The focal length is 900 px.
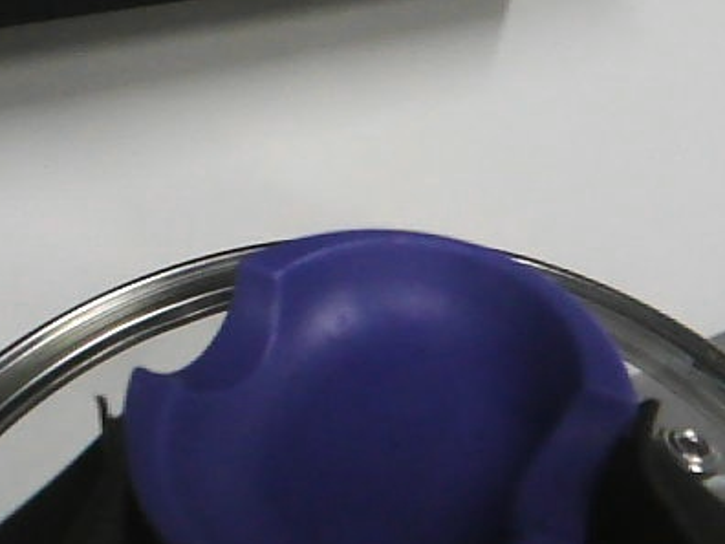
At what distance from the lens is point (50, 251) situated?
383 millimetres

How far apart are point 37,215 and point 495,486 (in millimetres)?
308

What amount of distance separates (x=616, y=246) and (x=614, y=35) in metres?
0.136

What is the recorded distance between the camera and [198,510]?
0.322 feet

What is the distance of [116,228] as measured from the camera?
0.394 metres

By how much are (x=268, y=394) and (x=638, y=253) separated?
0.499m

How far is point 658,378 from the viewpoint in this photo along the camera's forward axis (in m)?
0.171

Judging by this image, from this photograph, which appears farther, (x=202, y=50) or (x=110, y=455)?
(x=202, y=50)

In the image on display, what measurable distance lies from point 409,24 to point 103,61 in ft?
0.483

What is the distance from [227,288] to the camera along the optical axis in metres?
0.188

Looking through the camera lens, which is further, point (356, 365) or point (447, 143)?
point (447, 143)

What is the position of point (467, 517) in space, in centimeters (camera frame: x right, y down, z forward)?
(1.2, 2.9, 10.8)

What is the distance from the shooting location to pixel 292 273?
0.406 feet

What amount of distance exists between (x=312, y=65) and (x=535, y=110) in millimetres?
141

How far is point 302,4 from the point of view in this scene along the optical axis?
15.66 inches

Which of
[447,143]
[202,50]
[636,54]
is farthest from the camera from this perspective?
[636,54]

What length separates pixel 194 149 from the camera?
1.308 ft

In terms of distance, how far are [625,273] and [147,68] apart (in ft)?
1.117

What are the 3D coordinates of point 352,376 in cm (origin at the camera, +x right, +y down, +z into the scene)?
(-0.1, 1.4, 12.2)

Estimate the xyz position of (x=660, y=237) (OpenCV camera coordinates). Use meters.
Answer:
(0.192, -0.023, 0.581)

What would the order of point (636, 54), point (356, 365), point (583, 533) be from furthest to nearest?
point (636, 54) > point (356, 365) > point (583, 533)

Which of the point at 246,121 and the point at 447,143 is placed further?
the point at 447,143

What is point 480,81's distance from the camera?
0.463 meters
